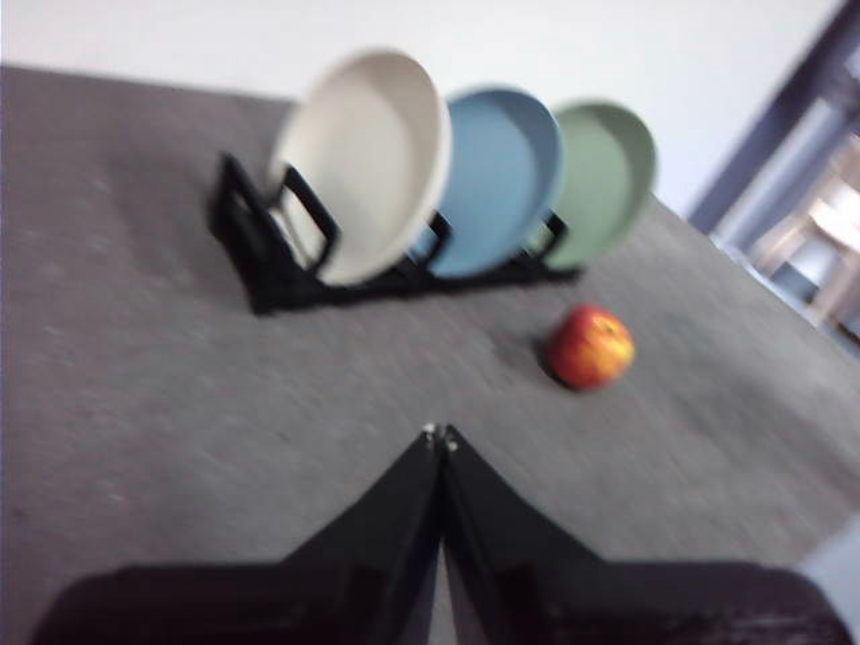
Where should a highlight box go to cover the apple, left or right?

Right.

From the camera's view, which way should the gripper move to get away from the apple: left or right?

Left.

